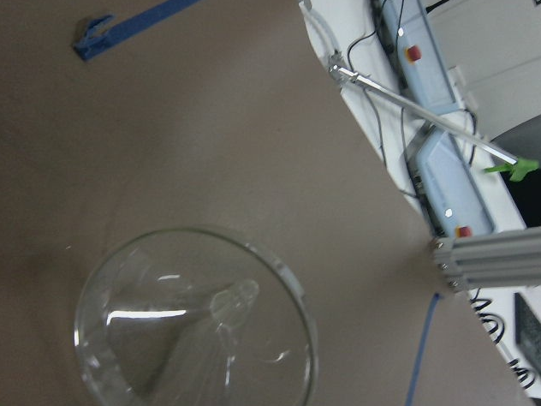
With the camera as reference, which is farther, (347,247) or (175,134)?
(347,247)

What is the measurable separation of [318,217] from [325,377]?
0.129 m

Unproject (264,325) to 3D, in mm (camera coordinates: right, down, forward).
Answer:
(-4, 84, 273)

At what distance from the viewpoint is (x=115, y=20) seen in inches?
9.67

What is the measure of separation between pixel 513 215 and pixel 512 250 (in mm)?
815

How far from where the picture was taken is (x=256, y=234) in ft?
0.952

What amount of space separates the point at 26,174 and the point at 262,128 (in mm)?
176

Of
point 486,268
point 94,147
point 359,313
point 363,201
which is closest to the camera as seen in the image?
point 94,147

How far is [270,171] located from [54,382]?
199 millimetres

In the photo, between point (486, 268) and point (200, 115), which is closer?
point (200, 115)

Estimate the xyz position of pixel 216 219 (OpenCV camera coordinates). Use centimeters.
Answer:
(-3.7, 1.1, 26.8)

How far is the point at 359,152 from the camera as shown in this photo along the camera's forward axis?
1.364ft

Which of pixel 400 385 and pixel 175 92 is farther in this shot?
pixel 400 385

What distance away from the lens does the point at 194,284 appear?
242mm

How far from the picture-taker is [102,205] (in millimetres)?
216

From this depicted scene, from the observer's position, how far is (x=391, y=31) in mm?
750

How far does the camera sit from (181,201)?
0.252m

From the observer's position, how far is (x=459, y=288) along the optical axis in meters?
0.481

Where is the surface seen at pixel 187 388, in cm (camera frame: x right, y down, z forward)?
(-4.7, 10.5, 22.5)

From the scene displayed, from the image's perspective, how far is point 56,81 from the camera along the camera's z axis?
0.212 m

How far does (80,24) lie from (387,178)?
33.3cm

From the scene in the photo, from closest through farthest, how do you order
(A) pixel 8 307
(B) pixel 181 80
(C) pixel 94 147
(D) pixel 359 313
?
1. (A) pixel 8 307
2. (C) pixel 94 147
3. (B) pixel 181 80
4. (D) pixel 359 313

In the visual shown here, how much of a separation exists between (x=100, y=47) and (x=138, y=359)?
0.585 ft
